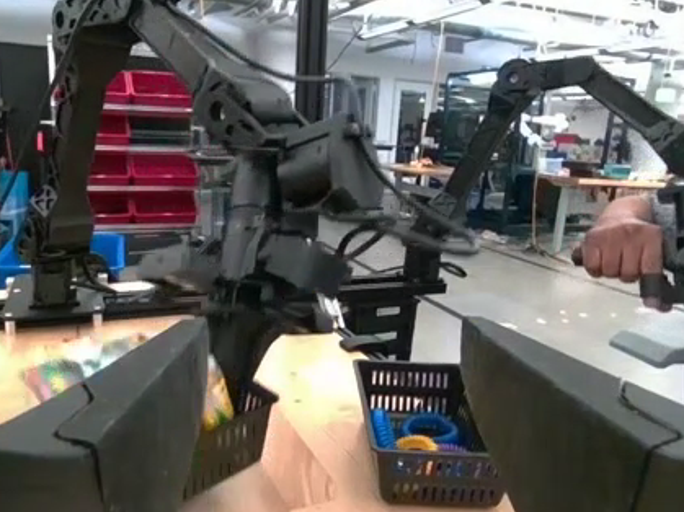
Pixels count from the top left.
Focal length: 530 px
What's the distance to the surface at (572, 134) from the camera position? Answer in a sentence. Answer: The estimated depth of the surface at (572, 134) from the camera is 5369 mm.
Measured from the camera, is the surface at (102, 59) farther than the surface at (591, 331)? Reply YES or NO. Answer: NO
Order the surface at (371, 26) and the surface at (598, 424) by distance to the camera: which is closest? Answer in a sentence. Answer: Depth-wise, of the surface at (371, 26) and the surface at (598, 424), the nearer is the surface at (598, 424).
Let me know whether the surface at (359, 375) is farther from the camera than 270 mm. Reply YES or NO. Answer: YES
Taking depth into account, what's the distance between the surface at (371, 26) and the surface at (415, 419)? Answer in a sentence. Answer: The vector from the surface at (371, 26) to the surface at (415, 419) has a length of 5050 mm.
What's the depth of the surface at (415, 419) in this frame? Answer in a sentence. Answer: In camera coordinates, the surface at (415, 419) has a depth of 498 mm.
